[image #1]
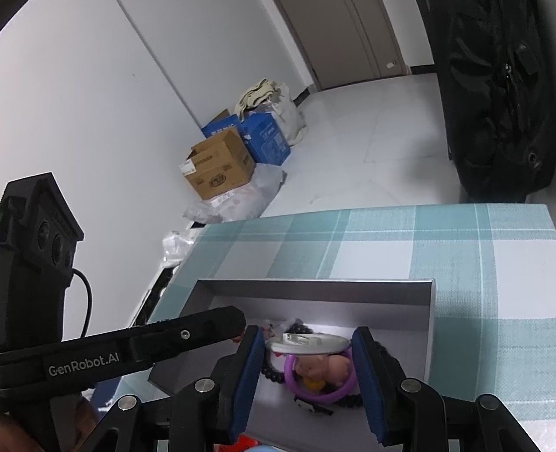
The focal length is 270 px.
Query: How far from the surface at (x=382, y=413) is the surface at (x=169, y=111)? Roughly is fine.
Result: About 1379 millimetres
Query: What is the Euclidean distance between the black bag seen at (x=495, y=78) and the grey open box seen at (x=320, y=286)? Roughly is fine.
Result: About 311 millimetres
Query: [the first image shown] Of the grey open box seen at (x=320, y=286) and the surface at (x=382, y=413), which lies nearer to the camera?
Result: The surface at (x=382, y=413)
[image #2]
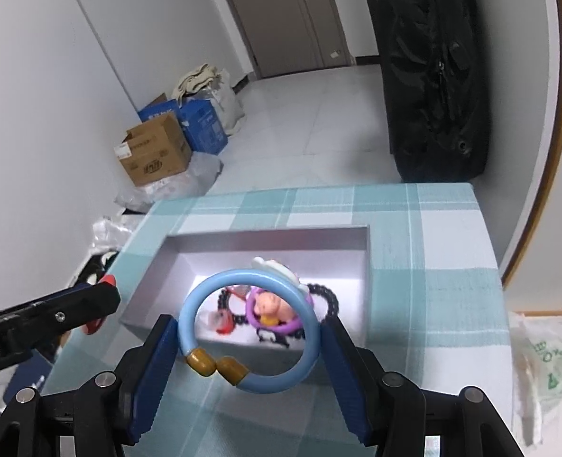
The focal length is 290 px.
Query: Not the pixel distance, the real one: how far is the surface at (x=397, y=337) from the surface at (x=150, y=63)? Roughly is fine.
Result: About 1665 millimetres
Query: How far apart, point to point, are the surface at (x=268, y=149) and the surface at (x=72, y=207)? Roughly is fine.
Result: About 909 millimetres
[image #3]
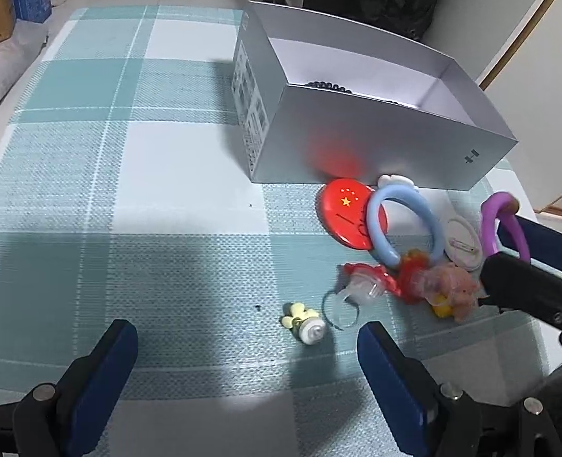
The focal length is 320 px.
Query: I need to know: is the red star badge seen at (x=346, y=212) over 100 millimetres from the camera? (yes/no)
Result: Yes
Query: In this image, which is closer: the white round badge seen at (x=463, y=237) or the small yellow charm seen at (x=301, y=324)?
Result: The small yellow charm
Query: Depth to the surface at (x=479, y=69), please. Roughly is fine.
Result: About 379 millimetres
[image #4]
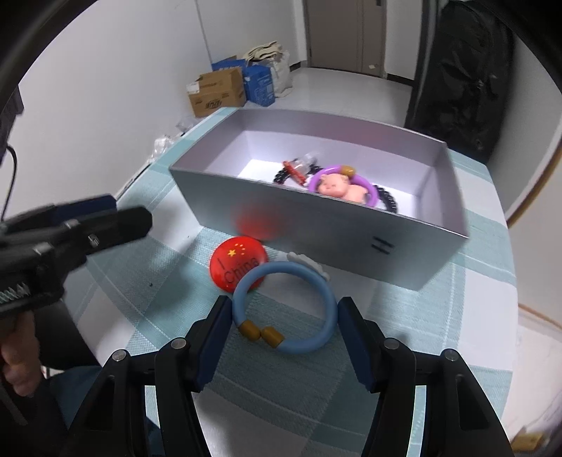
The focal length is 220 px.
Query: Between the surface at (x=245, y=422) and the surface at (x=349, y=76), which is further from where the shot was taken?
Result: The surface at (x=349, y=76)
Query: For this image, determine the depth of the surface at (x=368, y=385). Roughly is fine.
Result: About 61 millimetres
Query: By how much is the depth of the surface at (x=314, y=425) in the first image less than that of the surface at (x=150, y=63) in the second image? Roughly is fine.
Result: 1150 millimetres
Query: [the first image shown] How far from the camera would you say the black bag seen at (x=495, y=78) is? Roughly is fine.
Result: About 201 millimetres
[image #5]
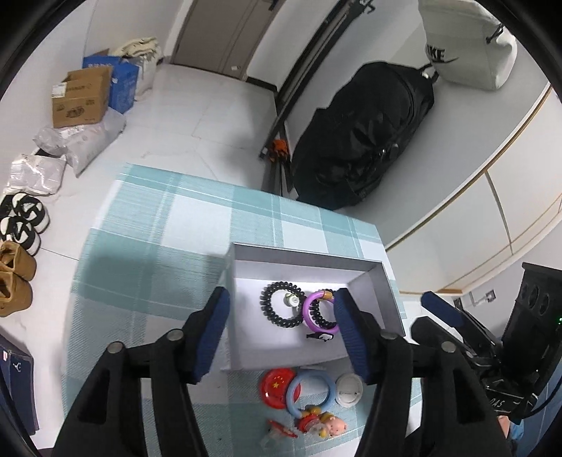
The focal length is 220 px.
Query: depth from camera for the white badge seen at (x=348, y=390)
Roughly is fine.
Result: About 190 millimetres
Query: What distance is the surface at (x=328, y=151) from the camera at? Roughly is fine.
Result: About 467 millimetres
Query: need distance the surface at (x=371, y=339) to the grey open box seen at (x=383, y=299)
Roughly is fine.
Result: About 180 millimetres
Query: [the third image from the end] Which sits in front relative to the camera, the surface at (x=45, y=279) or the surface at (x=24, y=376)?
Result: The surface at (x=24, y=376)
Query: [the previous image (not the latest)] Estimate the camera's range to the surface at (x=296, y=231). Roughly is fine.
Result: About 126 millimetres
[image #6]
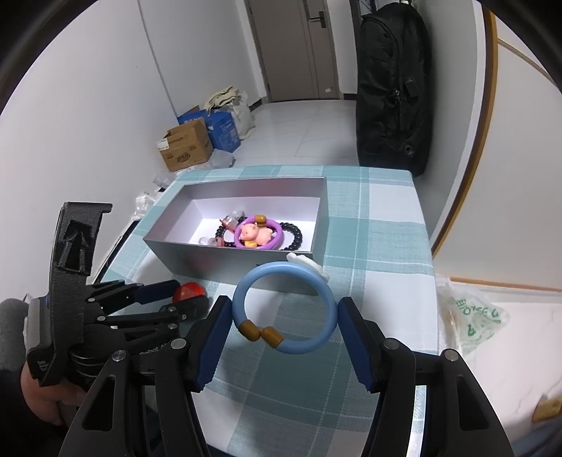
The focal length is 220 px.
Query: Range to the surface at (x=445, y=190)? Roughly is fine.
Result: About 302 millimetres
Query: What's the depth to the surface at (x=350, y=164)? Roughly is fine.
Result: About 1069 millimetres
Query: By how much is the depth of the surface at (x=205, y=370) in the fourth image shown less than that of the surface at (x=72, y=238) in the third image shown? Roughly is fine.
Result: 53 millimetres
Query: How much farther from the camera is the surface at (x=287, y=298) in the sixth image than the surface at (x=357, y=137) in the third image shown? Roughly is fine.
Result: 46 millimetres
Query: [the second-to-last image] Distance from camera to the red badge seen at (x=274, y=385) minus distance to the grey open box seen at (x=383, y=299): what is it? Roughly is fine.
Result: About -65 millimetres
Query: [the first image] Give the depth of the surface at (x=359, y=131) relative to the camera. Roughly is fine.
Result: About 1364 millimetres
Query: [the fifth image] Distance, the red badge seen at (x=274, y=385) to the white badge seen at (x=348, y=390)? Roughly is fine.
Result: About 93 millimetres
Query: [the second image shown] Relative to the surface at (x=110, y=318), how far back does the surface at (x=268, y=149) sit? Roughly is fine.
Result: About 1081 millimetres
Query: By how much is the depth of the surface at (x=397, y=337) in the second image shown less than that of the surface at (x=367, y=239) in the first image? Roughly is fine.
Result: 49 millimetres
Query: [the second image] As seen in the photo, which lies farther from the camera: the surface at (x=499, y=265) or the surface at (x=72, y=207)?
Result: The surface at (x=72, y=207)
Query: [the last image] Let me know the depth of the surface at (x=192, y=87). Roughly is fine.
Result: About 1157 millimetres
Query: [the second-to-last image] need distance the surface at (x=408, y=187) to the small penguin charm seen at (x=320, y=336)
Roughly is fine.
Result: About 400 millimetres
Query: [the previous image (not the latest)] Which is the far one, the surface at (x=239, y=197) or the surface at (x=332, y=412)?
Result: The surface at (x=239, y=197)
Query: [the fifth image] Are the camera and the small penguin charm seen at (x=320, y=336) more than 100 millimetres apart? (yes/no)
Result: Yes
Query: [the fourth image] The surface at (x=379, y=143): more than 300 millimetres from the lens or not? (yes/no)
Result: No
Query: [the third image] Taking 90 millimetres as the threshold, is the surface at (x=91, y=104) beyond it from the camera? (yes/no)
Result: Yes
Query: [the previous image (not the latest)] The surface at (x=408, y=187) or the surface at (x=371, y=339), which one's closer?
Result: The surface at (x=371, y=339)
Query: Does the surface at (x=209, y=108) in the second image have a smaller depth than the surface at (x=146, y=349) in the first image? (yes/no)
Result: No
